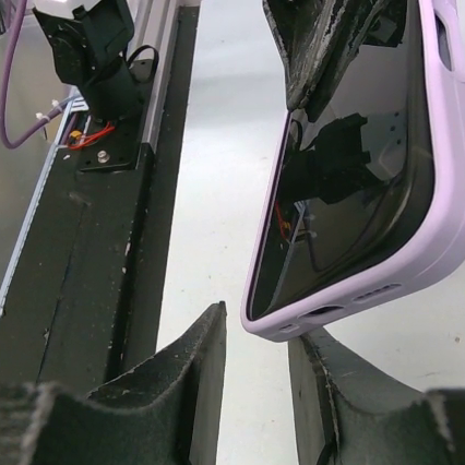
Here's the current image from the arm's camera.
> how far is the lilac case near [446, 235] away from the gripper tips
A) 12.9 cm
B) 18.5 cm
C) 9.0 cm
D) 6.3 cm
C
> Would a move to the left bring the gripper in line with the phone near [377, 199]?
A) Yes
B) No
B
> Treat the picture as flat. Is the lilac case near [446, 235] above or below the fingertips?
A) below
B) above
B
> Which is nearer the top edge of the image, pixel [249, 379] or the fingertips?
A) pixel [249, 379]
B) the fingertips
B
